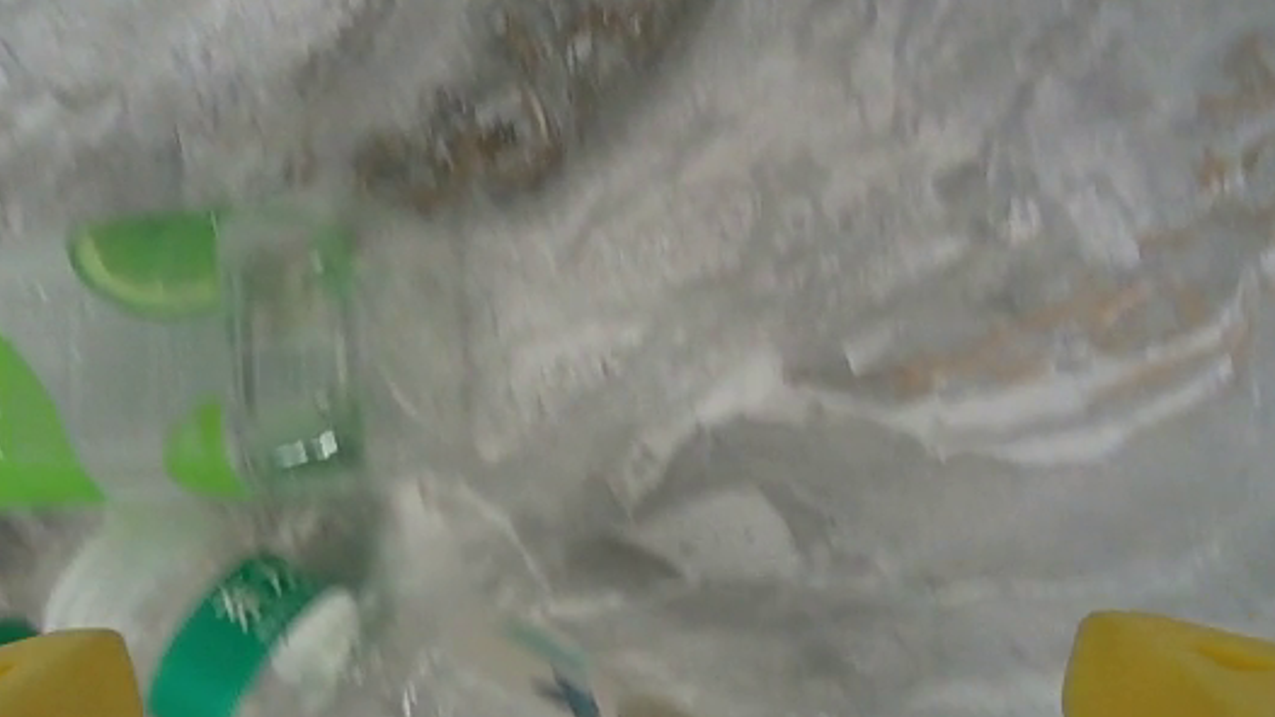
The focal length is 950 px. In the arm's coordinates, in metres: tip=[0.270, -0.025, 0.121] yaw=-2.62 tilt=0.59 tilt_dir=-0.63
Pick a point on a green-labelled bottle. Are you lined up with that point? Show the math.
Green-labelled bottle: pixel (129, 357)
Going straight down, the gripper lands at: (737, 522)
Offset right in the image ≈ -0.099 m
Offset up in the image ≈ 0.035 m
Image right, in the arm's axes = (cos(yaw), sin(yaw)) = (cos(-2.62), sin(-2.62)) = (-0.867, -0.498)
Image up, in the arm's axes = (-sin(yaw), cos(yaw)) = (0.498, -0.867)
Move = offset right × image right + offset up × image up = -0.099 × (-0.867, -0.498) + 0.035 × (0.498, -0.867) = (0.103, 0.019) m
Target = tip + move = (0.270, -0.025) + (0.103, 0.019) = (0.373, -0.006) m
Length of the move = √(0.103² + 0.019²) = 0.105 m
Lined up (within 0.02 m)? 0.105 ≥ 0.02, so no
